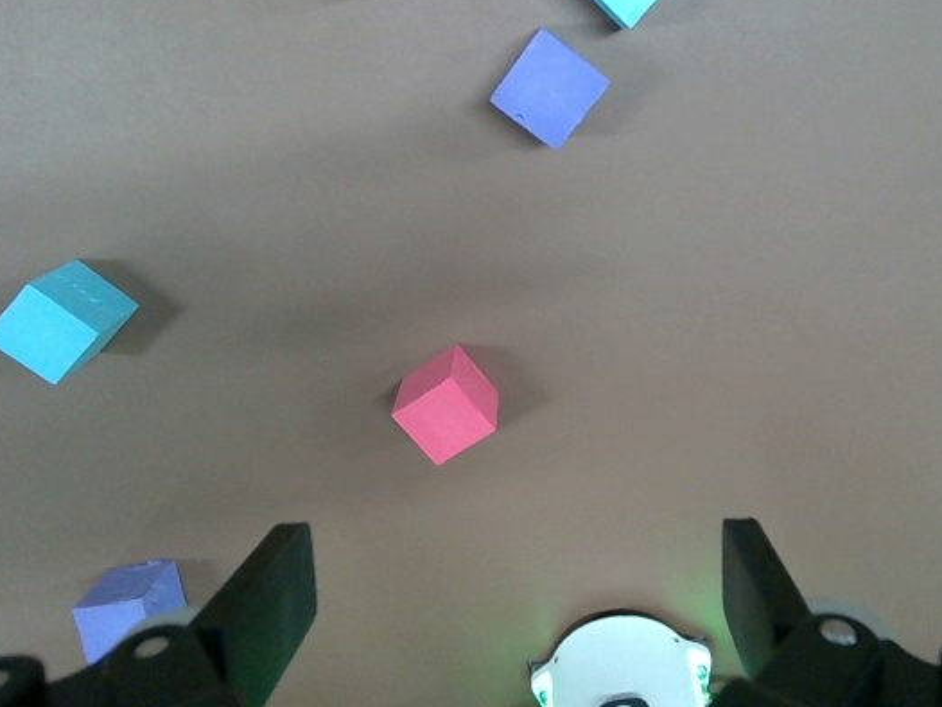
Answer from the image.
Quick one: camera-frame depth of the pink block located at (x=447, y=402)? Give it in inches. Its depth is about 21.4 inches.
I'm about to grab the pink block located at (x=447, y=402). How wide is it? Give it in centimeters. 7.5 centimeters, roughly.
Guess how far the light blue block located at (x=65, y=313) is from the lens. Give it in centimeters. It's about 50.3 centimeters away.
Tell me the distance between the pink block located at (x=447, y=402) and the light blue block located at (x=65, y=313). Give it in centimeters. Close to 28.6 centimeters.
